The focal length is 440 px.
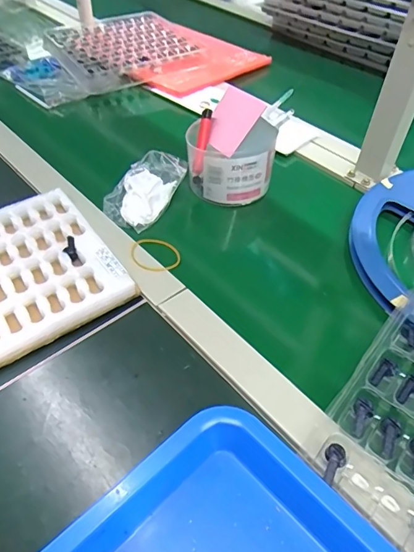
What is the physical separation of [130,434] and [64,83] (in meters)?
0.639

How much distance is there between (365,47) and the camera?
893mm

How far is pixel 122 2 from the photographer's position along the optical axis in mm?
919

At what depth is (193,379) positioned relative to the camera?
15.62 inches

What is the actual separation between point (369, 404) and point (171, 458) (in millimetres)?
164

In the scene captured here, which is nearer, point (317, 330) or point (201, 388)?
point (201, 388)

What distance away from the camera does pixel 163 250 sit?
20.80 inches

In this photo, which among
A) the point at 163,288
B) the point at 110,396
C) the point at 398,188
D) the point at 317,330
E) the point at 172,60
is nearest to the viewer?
the point at 110,396

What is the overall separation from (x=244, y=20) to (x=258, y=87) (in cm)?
25.3

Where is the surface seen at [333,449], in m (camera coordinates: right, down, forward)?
(0.096, 0.131, 0.332)

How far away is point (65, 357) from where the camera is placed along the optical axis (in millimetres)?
404

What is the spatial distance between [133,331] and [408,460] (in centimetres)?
25.7

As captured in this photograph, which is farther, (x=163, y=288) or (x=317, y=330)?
(x=317, y=330)

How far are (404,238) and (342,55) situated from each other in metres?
0.557

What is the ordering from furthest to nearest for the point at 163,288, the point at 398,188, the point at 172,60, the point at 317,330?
the point at 317,330 > the point at 172,60 > the point at 398,188 > the point at 163,288

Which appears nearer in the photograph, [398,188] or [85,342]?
[85,342]

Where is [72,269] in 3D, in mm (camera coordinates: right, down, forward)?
(-137, -7, 447)

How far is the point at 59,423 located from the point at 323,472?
212 millimetres

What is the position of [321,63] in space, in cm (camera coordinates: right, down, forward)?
(25.2, -46.7, 96.2)

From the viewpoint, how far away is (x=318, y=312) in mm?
873

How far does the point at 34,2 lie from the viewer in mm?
996

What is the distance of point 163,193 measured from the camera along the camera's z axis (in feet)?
1.814

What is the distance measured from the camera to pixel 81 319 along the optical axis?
41.7 centimetres
